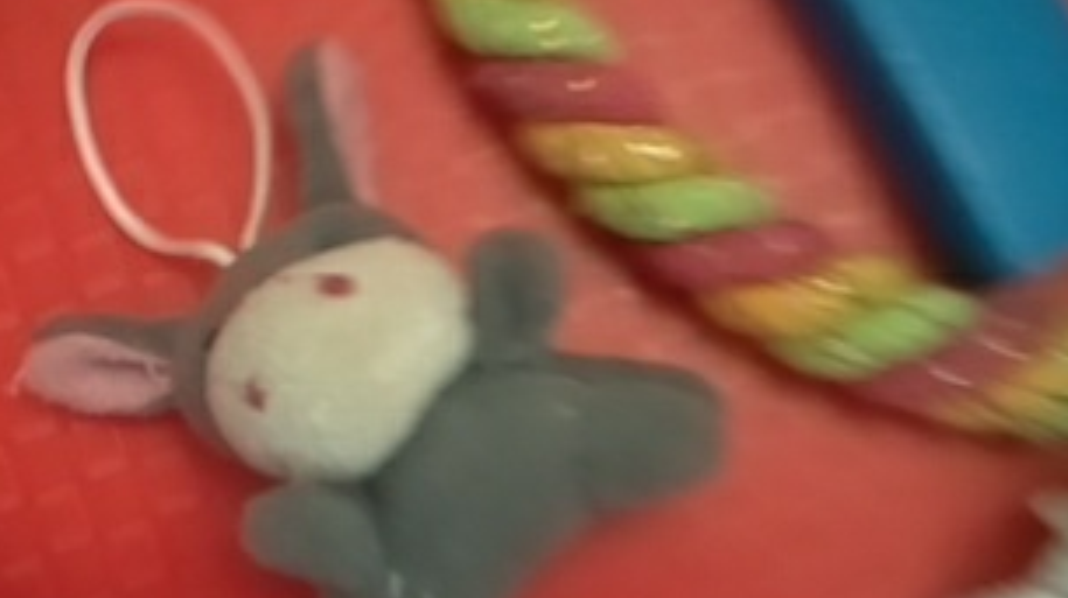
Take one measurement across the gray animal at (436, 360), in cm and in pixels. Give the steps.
True size ≈ 4.8 cm
Endpoints: (255, 555), (544, 246)
Size in pixels = sqrt((544 - 255)^2 + (555 - 246)^2) = 423 px
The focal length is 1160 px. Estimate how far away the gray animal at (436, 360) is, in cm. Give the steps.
Distance = focal length * true size / size in pixels = 1160 * 4.8 / 423 = 13.2 cm
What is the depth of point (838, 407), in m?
0.16
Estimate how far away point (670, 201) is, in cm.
15.0
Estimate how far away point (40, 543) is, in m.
0.16
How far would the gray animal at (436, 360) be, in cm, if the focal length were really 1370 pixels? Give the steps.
Distance = focal length * true size / size in pixels = 1370 * 4.8 / 423 = 15.5 cm
